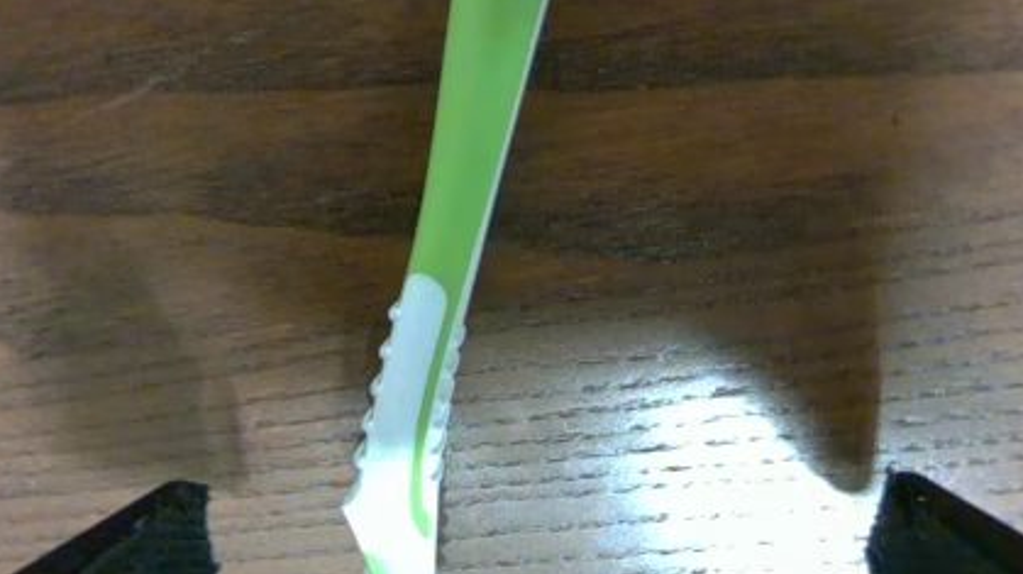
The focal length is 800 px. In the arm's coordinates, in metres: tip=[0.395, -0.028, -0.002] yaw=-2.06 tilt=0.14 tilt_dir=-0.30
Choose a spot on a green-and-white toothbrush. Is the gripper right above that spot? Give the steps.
Green-and-white toothbrush: pixel (404, 501)
Where the gripper would land: (521, 481)
Error right in the picture ≈ -0.013 m
Error up in the picture ≈ 0.005 m, after correcting for the viewing angle (in raw pixels, the point is below the landing spot)
Picture right, in the arm's axes = (cos(yaw), sin(yaw)) = (cos(-2.06), sin(-2.06)) = (-0.470, -0.883)
Picture up, in the arm's axes = (-sin(yaw), cos(yaw)) = (0.883, -0.470)
Move = error right × picture right + error up × picture up = -0.013 × (-0.470, -0.883) + 0.005 × (0.883, -0.470) = (0.011, 0.009) m
New position = tip + move = (0.395, -0.028) + (0.011, 0.009) = (0.406, -0.019) m
Length of the move = √(0.011² + 0.009²) = 0.014 m
Lined up (within 0.02 m)? 0.014 < 0.02, so yes
